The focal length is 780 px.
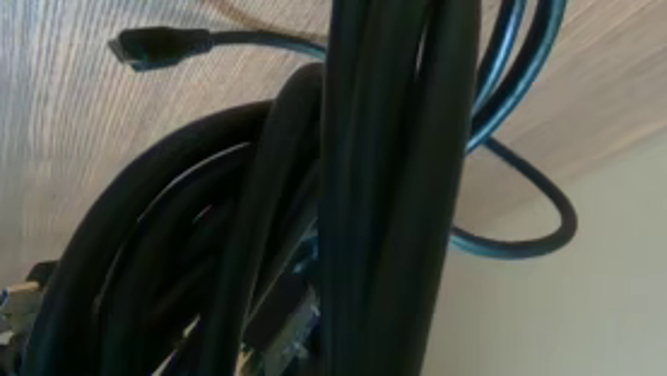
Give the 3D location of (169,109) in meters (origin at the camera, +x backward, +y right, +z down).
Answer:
(-0.381, -0.079, -0.038)

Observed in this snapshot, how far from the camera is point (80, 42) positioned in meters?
0.307

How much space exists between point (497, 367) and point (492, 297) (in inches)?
2.42

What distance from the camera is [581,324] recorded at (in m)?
0.599

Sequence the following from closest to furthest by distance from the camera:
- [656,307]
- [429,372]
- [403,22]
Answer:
[403,22]
[656,307]
[429,372]

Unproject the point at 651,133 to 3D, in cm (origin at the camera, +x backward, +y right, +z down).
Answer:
(-51.0, 21.2, -3.6)

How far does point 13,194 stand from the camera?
0.478 meters

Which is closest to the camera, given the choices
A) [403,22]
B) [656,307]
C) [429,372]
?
[403,22]

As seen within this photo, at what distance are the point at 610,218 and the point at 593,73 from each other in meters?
0.197

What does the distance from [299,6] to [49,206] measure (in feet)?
0.921

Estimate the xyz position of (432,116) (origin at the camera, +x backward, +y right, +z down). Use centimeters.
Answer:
(-7.4, 0.9, -0.7)

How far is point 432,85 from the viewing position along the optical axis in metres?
0.074

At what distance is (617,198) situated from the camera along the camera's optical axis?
21.89 inches

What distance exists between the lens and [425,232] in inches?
2.88

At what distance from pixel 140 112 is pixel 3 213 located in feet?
0.612

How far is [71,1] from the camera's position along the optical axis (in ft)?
0.911

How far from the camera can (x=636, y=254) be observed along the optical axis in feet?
1.776

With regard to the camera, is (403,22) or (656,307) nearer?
(403,22)

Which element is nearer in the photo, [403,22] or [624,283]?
[403,22]

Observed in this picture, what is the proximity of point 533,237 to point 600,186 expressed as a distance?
93 millimetres

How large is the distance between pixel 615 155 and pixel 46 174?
1.236 ft

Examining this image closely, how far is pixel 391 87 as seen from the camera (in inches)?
2.91
